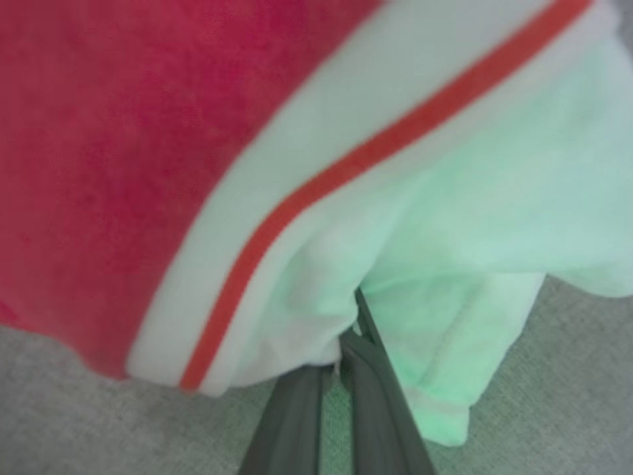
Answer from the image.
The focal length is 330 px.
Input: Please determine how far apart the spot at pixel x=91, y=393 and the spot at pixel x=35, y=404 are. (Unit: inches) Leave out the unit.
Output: 0.6
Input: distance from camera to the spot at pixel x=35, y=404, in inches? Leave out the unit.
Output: 3.4
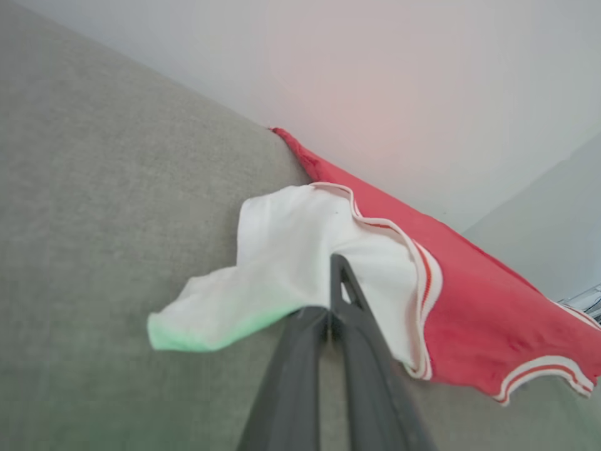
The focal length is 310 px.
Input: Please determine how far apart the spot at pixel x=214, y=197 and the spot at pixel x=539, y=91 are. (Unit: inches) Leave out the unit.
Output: 21.0
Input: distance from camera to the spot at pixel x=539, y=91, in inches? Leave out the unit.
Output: 17.6
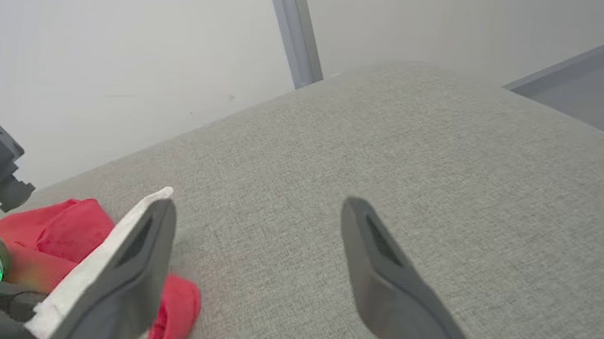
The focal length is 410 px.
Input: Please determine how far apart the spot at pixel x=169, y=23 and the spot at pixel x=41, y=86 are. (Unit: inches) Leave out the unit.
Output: 7.3
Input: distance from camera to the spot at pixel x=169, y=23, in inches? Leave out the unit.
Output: 19.9
